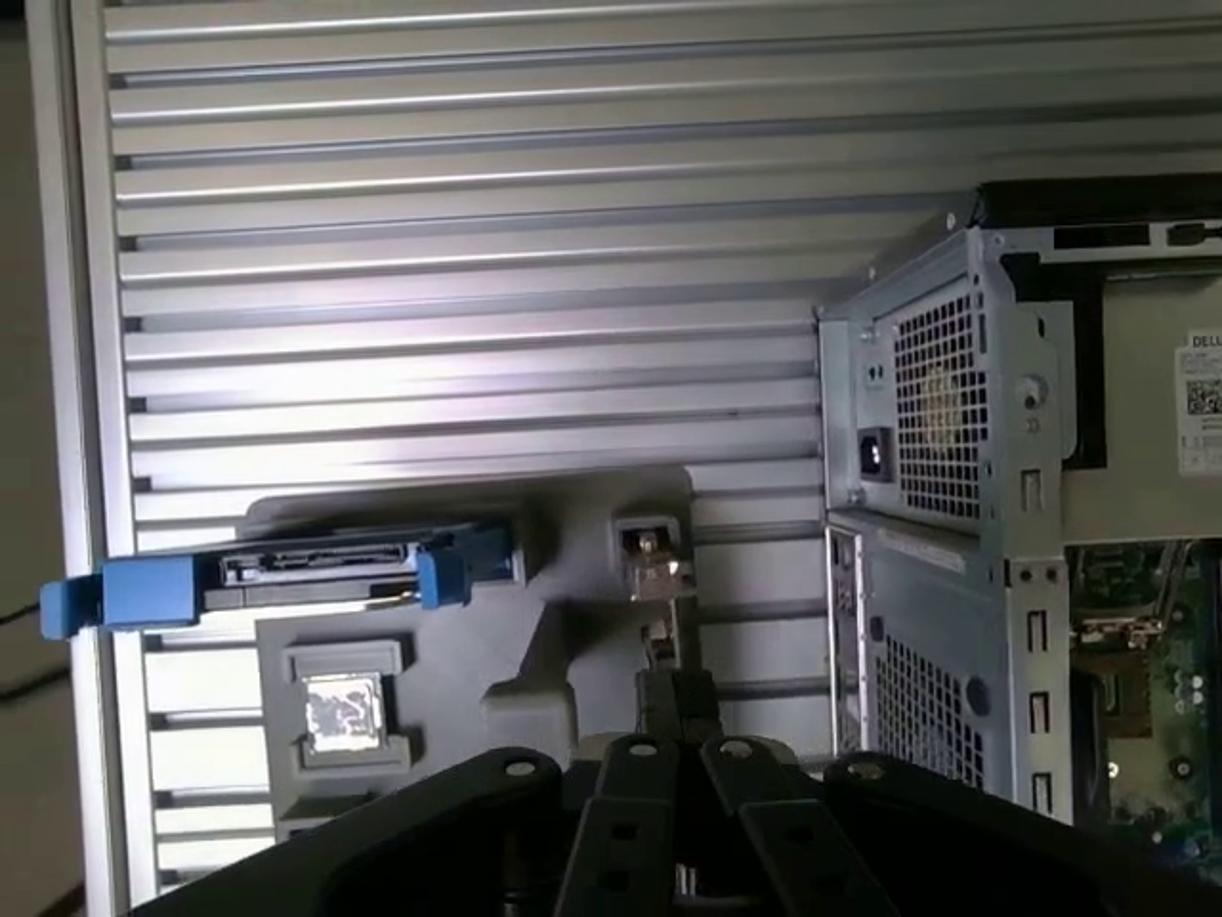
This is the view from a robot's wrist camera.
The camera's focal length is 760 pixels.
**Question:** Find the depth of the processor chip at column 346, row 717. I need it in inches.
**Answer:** The camera is 14.0 inches from the processor chip at column 346, row 717.

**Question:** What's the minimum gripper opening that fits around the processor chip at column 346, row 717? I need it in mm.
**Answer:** About 36 millimeters, judging by the image.

